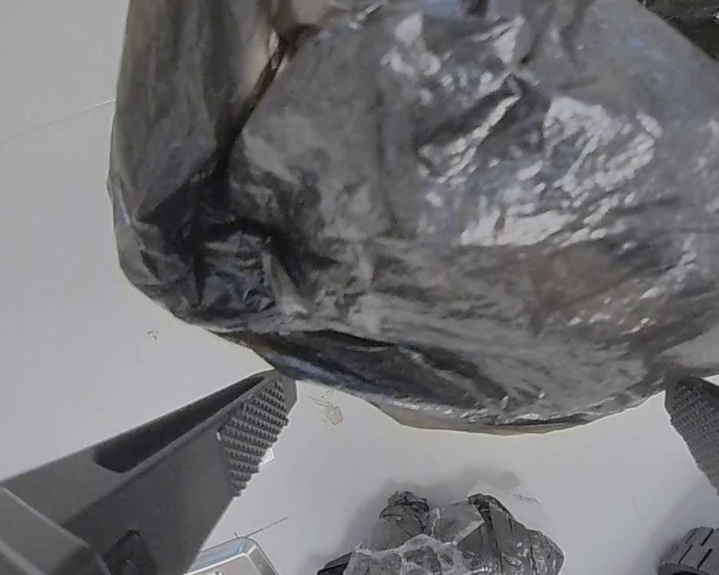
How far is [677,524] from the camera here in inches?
12.77

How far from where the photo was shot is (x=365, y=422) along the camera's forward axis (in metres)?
0.29

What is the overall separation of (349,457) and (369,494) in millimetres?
31

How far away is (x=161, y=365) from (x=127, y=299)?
48mm

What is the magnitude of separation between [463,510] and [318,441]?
106 mm

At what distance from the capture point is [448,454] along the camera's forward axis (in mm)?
294

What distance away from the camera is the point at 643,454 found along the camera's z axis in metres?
0.32

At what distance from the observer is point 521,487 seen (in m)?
0.30

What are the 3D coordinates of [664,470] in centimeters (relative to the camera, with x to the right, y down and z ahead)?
(29.1, 21.1, 32.7)

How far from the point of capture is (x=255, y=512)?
0.27 metres

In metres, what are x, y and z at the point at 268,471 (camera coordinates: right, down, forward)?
(-0.066, 0.128, 0.280)

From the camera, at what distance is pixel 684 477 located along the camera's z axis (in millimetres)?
331

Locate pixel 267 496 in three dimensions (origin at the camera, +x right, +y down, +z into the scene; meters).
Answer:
(-0.066, 0.141, 0.270)

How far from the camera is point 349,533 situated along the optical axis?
27.6 centimetres

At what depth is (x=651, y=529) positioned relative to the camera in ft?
1.05

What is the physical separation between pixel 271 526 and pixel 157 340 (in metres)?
0.14
